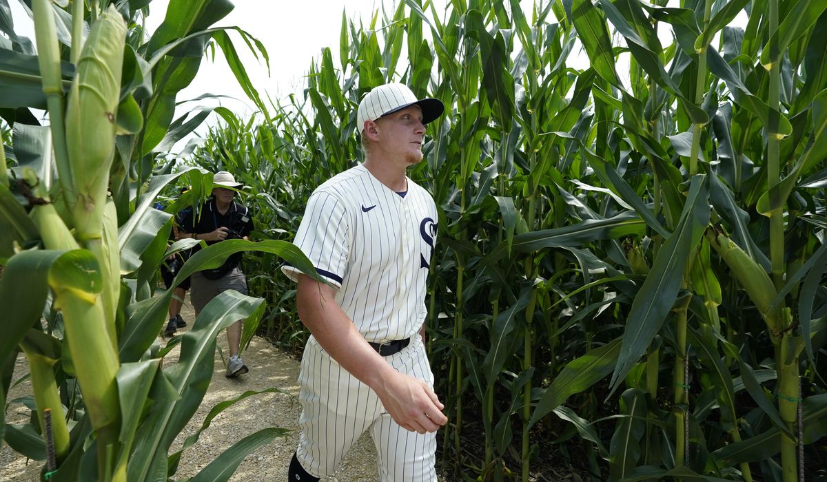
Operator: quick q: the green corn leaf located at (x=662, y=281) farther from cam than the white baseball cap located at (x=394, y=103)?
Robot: no
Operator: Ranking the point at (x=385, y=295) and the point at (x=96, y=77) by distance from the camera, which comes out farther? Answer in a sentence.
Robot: Seen from the camera, of the point at (x=385, y=295) and the point at (x=96, y=77) the further one is the point at (x=385, y=295).
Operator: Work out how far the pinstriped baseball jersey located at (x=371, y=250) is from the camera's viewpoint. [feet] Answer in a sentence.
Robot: The pinstriped baseball jersey located at (x=371, y=250) is at a depth of 7.1ft.
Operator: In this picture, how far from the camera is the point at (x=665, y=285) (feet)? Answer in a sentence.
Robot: The estimated depth of the point at (x=665, y=285) from the camera is 5.3ft.
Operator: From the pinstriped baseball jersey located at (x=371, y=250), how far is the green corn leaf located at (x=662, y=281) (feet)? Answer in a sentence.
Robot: distance from the pinstriped baseball jersey located at (x=371, y=250) to the green corn leaf located at (x=662, y=281) is roughly 2.9ft
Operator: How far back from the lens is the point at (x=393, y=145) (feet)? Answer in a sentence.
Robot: By my estimate, the point at (x=393, y=145) is 7.5ft from the camera.
